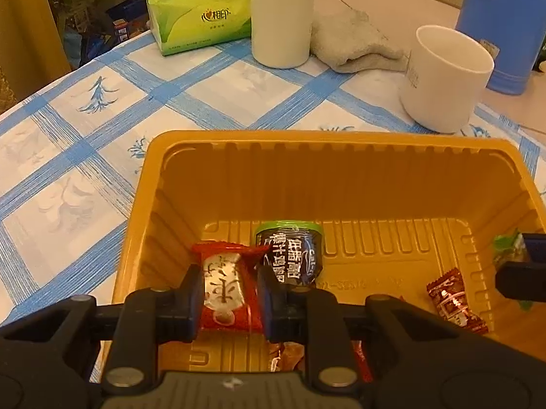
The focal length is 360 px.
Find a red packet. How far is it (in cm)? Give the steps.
Location: (226, 264)
Endpoints: (223, 329), (230, 243)
Apparent size = √((230 - 223)² + (329 - 243)²) = 86 px
Real size ≈ 5.3 cm
Depth = focal length × real size / apparent size = 360 × 5.3 / 86 = 22.2 cm
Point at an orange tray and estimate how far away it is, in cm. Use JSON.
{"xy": [405, 209], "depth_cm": 25.5}
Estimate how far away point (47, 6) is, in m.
0.665
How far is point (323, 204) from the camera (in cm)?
25.7
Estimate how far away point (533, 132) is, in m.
0.326
